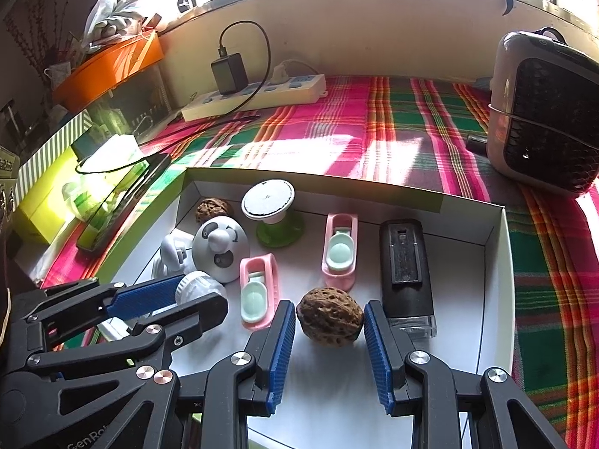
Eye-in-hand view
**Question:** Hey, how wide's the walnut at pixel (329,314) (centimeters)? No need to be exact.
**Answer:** Approximately 3cm.

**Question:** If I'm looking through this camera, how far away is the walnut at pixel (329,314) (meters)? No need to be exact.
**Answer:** Approximately 0.11m.

